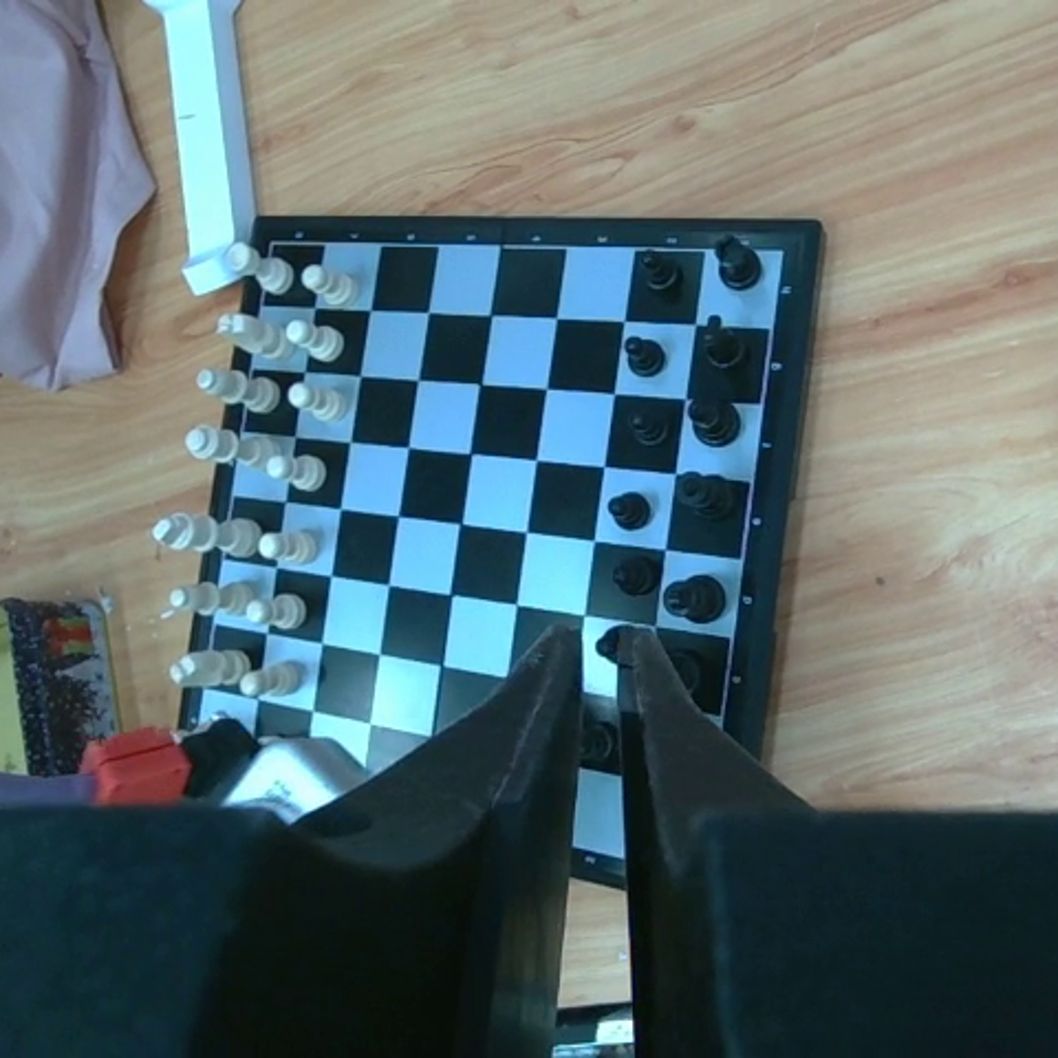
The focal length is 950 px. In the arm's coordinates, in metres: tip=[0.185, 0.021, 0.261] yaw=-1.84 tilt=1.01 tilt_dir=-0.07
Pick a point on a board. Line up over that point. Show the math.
Board: pixel (486, 508)
Where the gripper would land: (811, 640)
Error right in the image ≈ -0.139 m
Error up in the image ≈ 0.057 m
Image right, in the arm's axes = (cos(yaw), sin(yaw)) = (cos(-1.84), sin(-1.84)) = (-0.266, -0.964)
Image up, in the arm's axes = (-sin(yaw), cos(yaw)) = (0.964, -0.266)
Move = error right · image right + error up · image up = -0.139 · (-0.266, -0.964) + 0.057 · (0.964, -0.266) = (0.092, 0.119) m
Target = tip + move = (0.185, 0.021) + (0.092, 0.119) = (0.277, 0.140) m
Distance to move = √(0.092² + 0.119²) = 0.150 m
Already lined up (within 0.02 m)? 0.150 ≥ 0.02, so no
